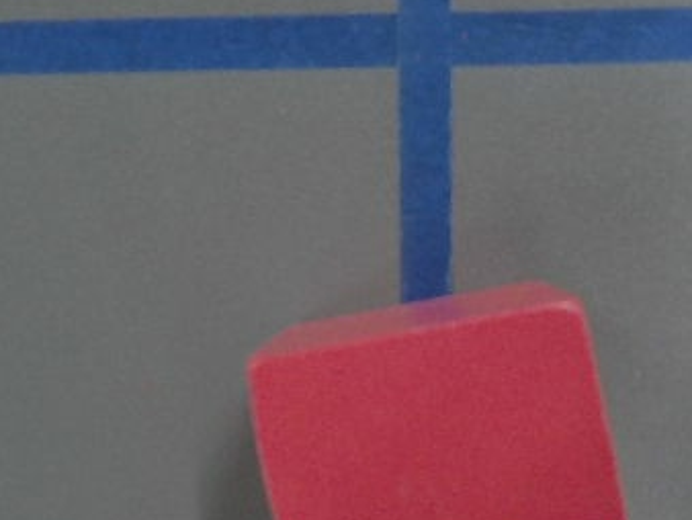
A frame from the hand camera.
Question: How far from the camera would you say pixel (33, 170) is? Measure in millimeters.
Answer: 188 mm

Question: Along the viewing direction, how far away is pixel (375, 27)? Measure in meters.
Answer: 0.183 m

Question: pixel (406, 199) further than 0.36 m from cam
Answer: nope

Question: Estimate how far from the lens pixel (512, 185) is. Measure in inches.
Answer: 7.2 in

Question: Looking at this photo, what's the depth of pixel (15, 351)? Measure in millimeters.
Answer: 190 mm

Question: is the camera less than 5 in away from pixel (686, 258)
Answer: nope

